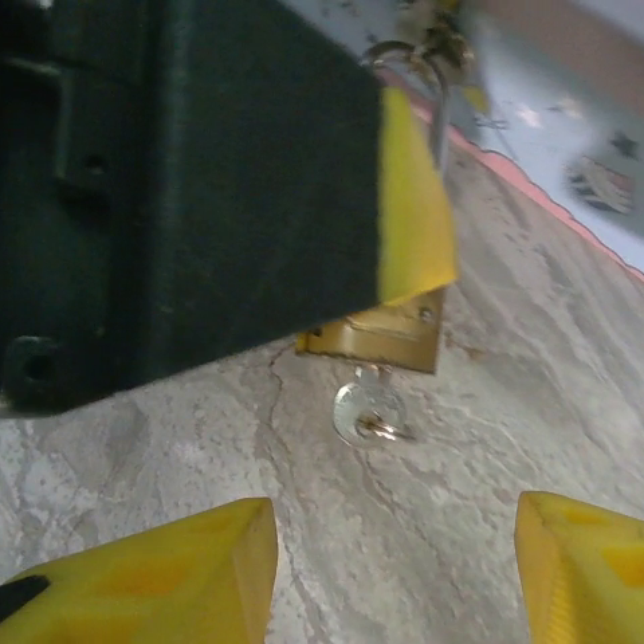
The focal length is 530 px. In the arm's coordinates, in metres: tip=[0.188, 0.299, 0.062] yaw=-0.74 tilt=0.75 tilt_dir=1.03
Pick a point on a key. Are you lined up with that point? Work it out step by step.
Key: at (362, 411)
Spot straight below the gripper: (428, 507)
Offset right in the image: about -0.017 m
Offset up in the image: about 0.026 m
Image right, in the arm's axes = (cos(yaw), sin(yaw)) = (cos(-0.74), sin(-0.74)) = (0.738, -0.674)
Image up, in the arm's axes = (-sin(yaw), cos(yaw)) = (0.674, 0.738)
Move = offset right * image right + offset up * image up = -0.017 * (0.738, -0.674) + 0.026 * (0.674, 0.738) = (0.005, 0.031) m
New position = tip + move = (0.188, 0.299) + (0.005, 0.031) = (0.193, 0.330) m
Length of the move = sqrt(0.005^2 + 0.031^2) = 0.031 m
Lined up (within 0.02 m)? 0.031 >= 0.02, so no
